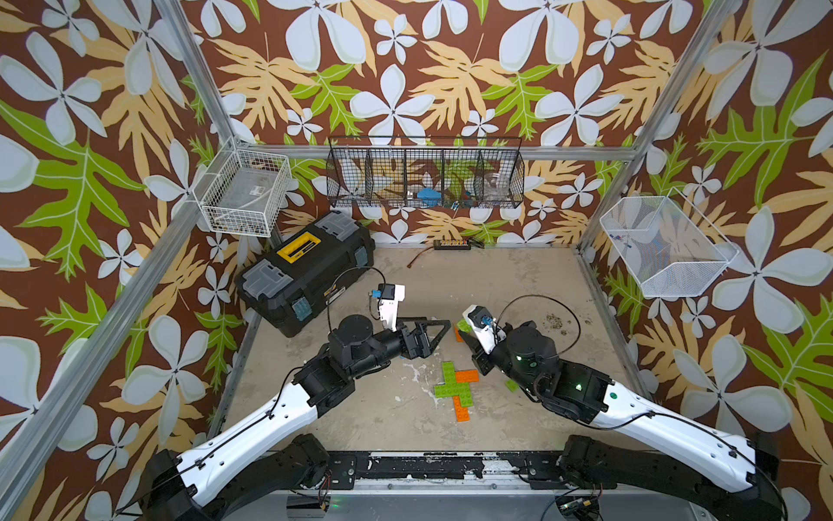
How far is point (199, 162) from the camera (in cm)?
80.6
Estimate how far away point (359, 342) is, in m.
0.51
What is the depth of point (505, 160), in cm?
95.1
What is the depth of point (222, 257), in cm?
90.9
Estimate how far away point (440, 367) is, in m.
0.92
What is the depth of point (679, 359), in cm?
80.4
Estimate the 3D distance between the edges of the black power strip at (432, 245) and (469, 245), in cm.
14.2
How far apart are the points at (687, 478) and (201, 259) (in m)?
1.08
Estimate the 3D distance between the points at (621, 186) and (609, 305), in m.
0.41
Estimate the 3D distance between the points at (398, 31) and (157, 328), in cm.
84.2
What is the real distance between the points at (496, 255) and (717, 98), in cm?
69.7
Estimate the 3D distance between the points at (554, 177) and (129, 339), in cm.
117.2
